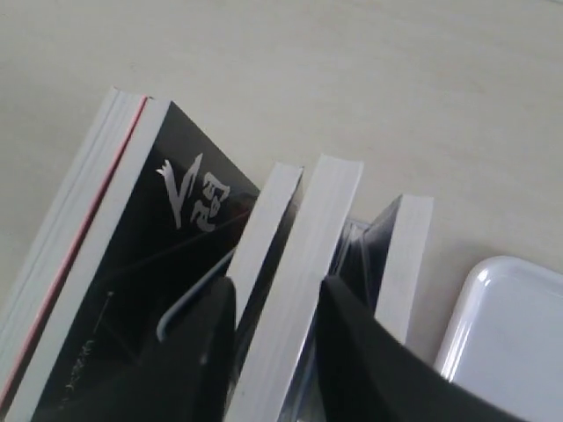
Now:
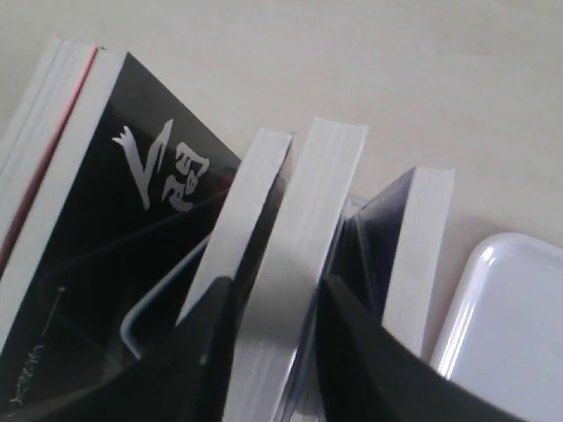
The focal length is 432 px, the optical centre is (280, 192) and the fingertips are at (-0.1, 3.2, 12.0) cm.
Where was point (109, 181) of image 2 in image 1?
[150, 207]
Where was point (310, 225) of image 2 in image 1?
[316, 245]
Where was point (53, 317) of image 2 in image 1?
[102, 317]
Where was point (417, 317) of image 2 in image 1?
[401, 324]
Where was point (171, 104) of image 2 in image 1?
[202, 141]
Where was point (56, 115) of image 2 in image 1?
[113, 152]
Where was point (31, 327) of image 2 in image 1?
[85, 325]
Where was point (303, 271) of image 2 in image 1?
[309, 284]
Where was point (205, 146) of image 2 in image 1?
[227, 175]
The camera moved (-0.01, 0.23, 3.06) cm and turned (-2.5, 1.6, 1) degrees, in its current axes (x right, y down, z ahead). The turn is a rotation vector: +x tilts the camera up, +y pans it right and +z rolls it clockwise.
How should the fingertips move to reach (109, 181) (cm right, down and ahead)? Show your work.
Match in image 1: (150, 207)
Lens distortion: small
With the camera's turn undone = (150, 207) rotated by (2.5, -1.6, -1) degrees = (137, 191)
Parallax in x = 137 − 109 = 28 px
Pixels from centre = 137 − 280 = -143 px
Depth = (focal length × move right − pixels from centre × move ahead) / parallax = (432 × (-0.01) − (-143) × 3.06) / 28 = (-4.32 − (-437.58)) / 28 = 433.26 / 28 = 15.5 cm
Right of the camera = (x − centre x) × depth / focal length = (109 − 280) × 15.5 / 432 = -6.1 cm
Down from the camera = (y − centre y) × depth / focal length = (181 − 192) × 15.5 / 432 = -0.4 cm
Offset = (right, down, depth) − fingertips = (-6.1, -0.4, 15.5) − (-0.1, 3.2, 12.0) = (-6.0, -3.6, 3.5) cm
Between the fingers? no
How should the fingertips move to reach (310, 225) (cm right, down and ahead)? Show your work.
Match in image 1: (316, 245)
Lens distortion: small
With the camera's turn undone = (316, 245) rotated by (2.5, -1.6, -1) degrees = (304, 225)
Parallax in x = 304 − 310 = -6 px, too small to triangulate
Depth by eye ≈ 12.7 cm
Right of the camera = (x − centre x) × depth / focal length = (310 − 280) × 12.7 / 432 = 0.9 cm
Down from the camera = (y − centre y) × depth / focal length = (225 − 192) × 12.7 / 432 = 1.0 cm
Offset = (right, down, depth) − fingertips = (0.9, 1.0, 12.7) − (-0.1, 3.2, 12.0) = (1.0, -2.2, 0.7) cm
Between the fingers? no
